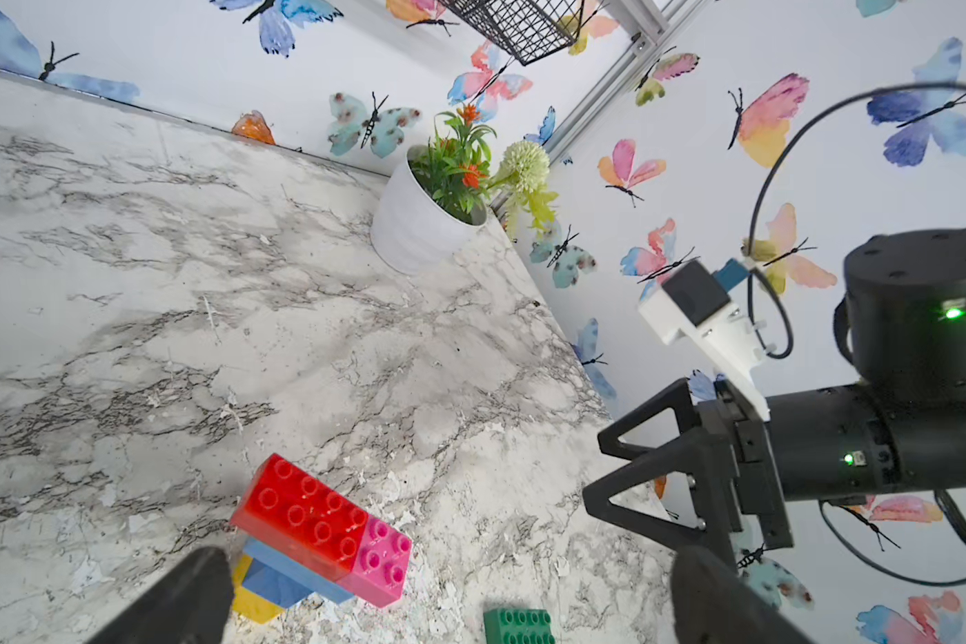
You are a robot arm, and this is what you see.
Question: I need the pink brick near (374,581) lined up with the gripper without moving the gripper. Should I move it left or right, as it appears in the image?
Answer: right

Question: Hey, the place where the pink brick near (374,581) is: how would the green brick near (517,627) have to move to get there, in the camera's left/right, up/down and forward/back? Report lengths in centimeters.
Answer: 9.9 left; 12.5 up; 15.6 back

